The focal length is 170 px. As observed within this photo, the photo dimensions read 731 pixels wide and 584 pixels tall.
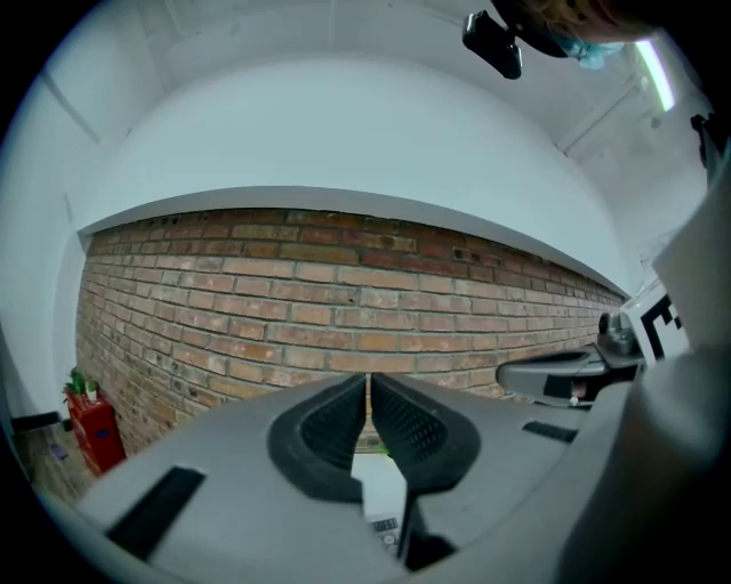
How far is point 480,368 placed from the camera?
0.462 meters

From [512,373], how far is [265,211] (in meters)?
0.660

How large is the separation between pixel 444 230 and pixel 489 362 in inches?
18.20

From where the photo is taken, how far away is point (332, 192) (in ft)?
1.213

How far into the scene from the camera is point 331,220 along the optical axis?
1.608 feet

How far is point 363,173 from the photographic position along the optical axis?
370 mm

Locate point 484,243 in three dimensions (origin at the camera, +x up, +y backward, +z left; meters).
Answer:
(0.175, -0.548, -0.437)

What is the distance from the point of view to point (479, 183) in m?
0.420

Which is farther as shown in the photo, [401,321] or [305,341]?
[401,321]

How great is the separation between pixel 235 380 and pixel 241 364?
0.052m

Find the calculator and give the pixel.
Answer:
(386, 528)

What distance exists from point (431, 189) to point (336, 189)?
0.237m

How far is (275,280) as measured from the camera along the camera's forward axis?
0.441 metres

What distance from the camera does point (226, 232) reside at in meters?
0.446

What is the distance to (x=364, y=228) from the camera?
1.634 ft

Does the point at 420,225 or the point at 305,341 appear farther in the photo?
the point at 420,225

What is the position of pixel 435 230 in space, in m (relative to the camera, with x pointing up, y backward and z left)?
(0.199, -0.528, -0.230)
